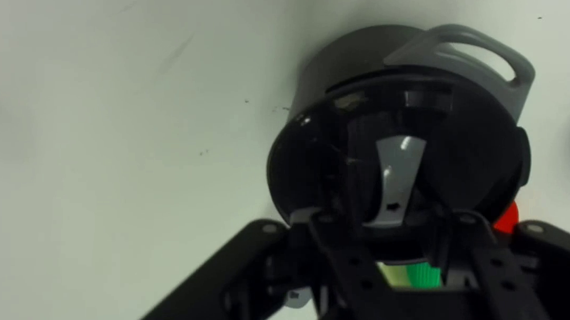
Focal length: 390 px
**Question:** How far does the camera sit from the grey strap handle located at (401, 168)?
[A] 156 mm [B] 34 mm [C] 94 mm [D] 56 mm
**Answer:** [A]

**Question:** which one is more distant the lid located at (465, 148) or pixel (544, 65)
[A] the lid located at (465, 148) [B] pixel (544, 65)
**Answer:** [B]

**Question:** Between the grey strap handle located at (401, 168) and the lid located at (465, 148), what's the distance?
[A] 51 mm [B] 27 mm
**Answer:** [B]

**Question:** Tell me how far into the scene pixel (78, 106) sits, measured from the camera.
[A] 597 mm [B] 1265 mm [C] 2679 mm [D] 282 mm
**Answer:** [D]

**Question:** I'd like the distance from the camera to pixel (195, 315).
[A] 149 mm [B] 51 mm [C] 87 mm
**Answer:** [C]

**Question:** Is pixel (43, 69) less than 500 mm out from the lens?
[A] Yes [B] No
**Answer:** [A]

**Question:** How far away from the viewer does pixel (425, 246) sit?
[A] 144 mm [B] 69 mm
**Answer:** [A]

